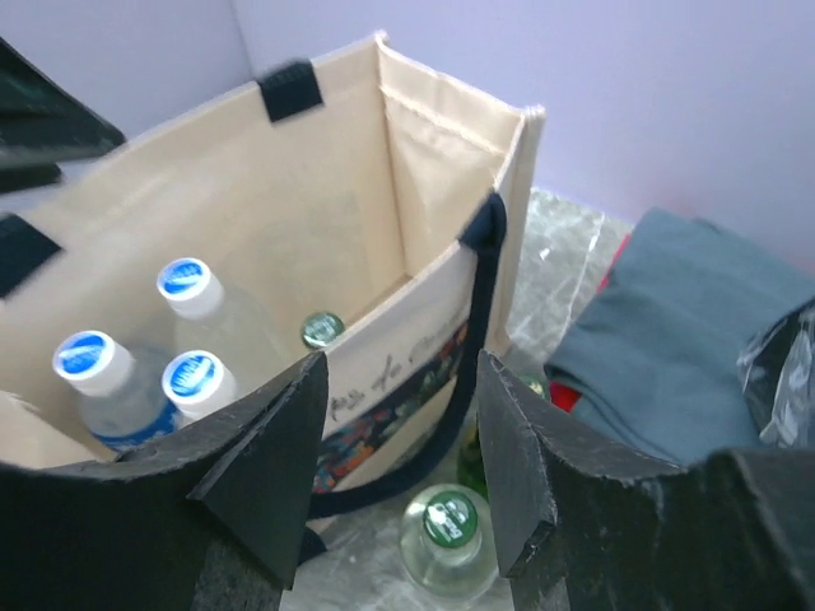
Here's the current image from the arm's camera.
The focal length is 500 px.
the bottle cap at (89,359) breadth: 3.7 centimeters
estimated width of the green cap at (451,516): 2.6 centimeters
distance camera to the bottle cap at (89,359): 26.4 centimeters
